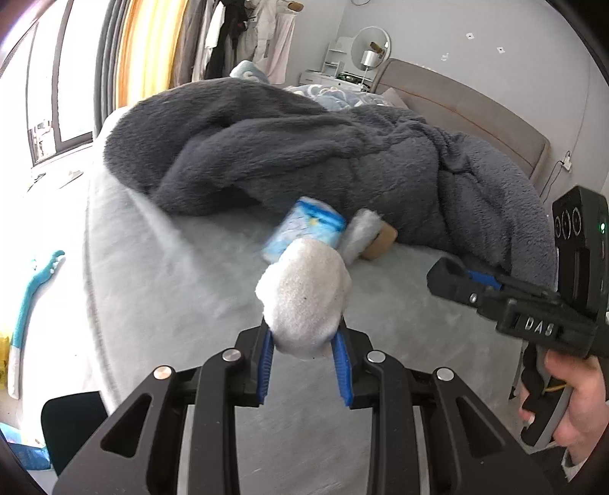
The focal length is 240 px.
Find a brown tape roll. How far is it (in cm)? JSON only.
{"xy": [382, 241], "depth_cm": 25.4}
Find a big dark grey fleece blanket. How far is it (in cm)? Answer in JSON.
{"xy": [324, 152], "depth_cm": 23.9}
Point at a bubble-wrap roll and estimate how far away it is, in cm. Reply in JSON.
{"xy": [359, 234], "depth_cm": 23.9}
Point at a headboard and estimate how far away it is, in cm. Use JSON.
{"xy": [475, 114], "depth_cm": 114.9}
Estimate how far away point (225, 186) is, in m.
0.219
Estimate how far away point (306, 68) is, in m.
1.863
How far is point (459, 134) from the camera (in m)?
0.351
